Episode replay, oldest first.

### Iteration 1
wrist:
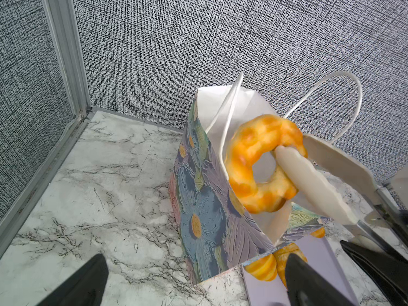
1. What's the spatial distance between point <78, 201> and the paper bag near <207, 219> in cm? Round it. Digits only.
29

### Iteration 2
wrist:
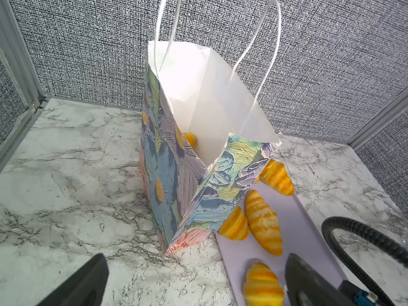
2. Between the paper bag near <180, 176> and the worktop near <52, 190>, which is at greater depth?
worktop
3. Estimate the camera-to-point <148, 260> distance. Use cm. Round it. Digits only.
32
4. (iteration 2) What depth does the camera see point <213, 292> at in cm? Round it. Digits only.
32

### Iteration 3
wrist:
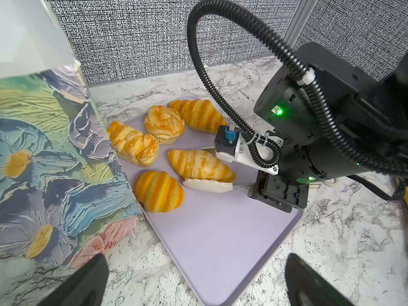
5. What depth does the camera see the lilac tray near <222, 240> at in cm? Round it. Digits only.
31
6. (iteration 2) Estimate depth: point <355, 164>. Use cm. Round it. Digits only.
73
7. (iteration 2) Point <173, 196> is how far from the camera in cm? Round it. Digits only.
24
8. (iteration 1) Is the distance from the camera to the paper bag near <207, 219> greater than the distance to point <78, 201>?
Nope
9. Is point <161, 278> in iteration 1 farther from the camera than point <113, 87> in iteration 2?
Nope
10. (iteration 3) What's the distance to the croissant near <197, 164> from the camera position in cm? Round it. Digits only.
34
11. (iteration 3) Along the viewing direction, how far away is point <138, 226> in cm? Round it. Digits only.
30
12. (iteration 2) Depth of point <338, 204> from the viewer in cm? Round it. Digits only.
56
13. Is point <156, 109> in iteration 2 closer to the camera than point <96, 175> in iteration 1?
Yep
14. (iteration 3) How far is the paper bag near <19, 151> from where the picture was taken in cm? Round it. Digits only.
11
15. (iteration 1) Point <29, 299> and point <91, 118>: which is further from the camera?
point <91, 118>
